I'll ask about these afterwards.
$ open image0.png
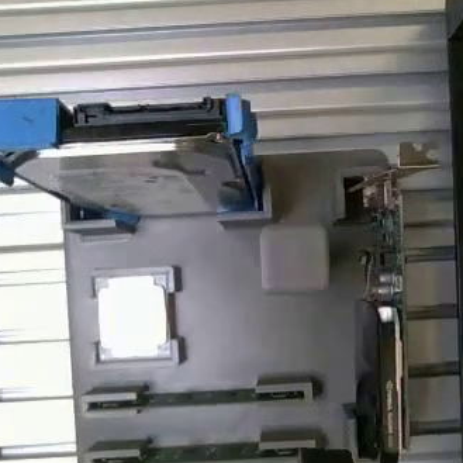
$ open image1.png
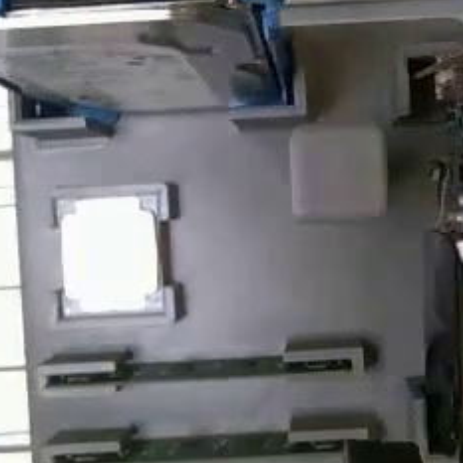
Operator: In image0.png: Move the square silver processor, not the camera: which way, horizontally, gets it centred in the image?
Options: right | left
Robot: right
